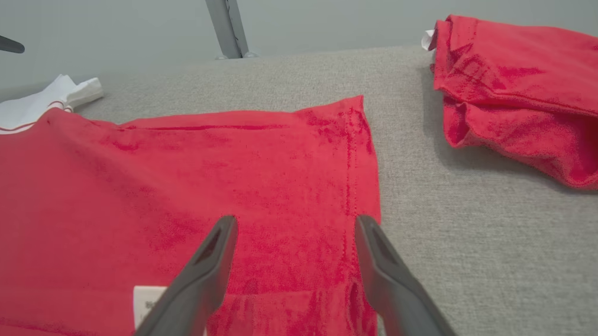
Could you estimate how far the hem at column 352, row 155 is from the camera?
0.177 m
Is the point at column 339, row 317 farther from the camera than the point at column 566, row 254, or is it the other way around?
The point at column 566, row 254
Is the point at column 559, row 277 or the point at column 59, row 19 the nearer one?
The point at column 559, row 277
